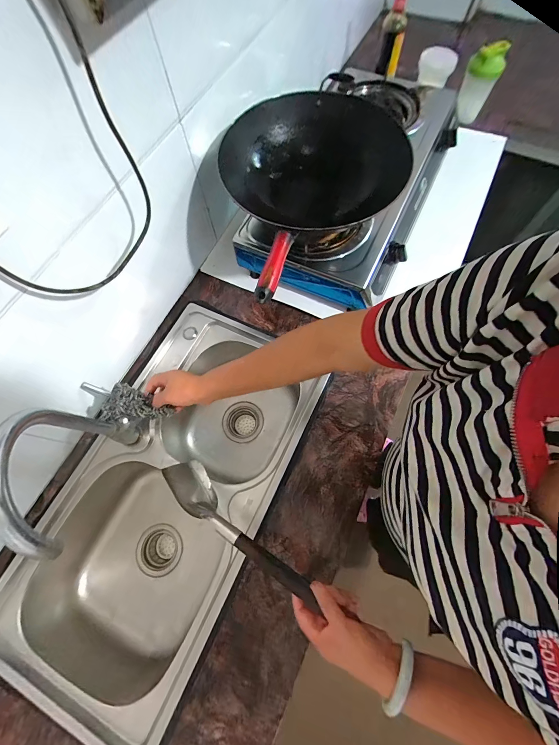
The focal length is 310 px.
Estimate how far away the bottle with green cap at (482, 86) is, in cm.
74.8
